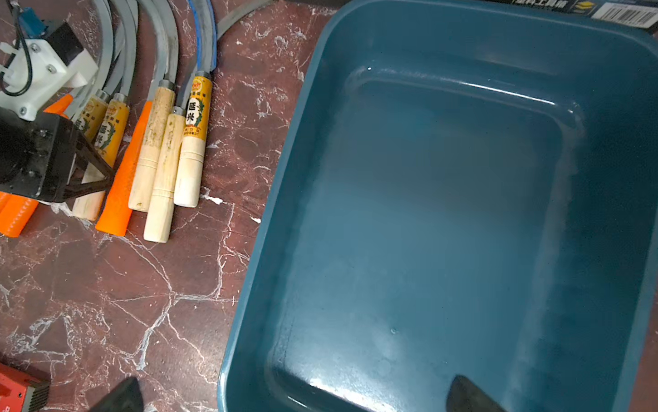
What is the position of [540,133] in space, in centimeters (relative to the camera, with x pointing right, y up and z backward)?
(18.3, 5.9, -29.9)

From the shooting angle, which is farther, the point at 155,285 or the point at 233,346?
the point at 155,285

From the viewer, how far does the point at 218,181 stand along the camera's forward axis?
31.8 centimetres

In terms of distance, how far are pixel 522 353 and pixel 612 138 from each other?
0.557 feet

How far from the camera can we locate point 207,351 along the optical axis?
11.48 inches

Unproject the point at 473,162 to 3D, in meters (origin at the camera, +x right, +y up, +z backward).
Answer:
(0.128, 0.036, -0.300)

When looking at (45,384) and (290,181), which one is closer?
(290,181)

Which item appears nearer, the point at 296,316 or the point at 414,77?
the point at 296,316

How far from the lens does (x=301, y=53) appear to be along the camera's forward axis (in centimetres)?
33.2

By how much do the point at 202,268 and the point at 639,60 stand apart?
0.379 metres

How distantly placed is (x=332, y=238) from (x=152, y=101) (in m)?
0.238

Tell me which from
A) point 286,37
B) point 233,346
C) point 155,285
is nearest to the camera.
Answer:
point 233,346

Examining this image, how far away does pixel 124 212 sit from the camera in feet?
0.992

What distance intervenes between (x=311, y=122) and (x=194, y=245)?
170 mm

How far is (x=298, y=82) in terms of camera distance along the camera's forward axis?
328 mm

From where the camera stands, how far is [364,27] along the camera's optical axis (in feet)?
0.907

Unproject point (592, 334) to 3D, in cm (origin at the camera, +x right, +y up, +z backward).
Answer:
(17.8, -8.3, -23.2)

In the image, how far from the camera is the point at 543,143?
0.297 meters

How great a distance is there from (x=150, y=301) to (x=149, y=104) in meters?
0.203

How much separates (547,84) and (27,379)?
577mm

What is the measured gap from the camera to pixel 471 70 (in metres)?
0.297

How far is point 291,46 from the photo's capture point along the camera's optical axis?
334 mm

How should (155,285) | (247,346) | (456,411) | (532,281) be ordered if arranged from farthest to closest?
(155,285) > (532,281) > (247,346) > (456,411)
